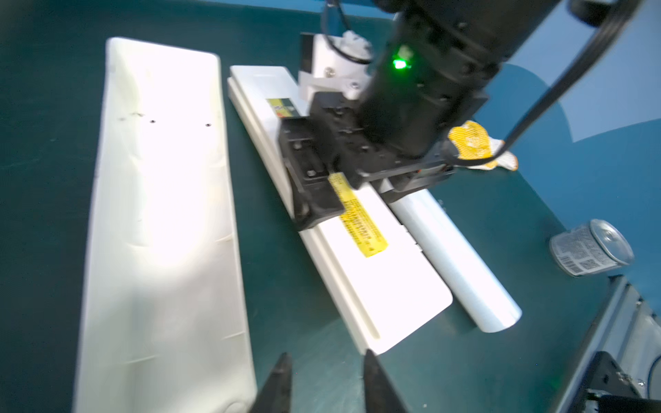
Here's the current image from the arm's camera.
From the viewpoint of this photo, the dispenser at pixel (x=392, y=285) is 172 millimeters away.
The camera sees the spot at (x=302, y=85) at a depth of 197 millimeters.
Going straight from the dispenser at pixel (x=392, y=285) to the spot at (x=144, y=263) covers 208 millimeters.
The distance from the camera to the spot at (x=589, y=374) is 307 millimeters.
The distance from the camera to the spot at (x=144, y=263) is 199 millimeters.
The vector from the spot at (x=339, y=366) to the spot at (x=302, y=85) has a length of 239 millimeters.
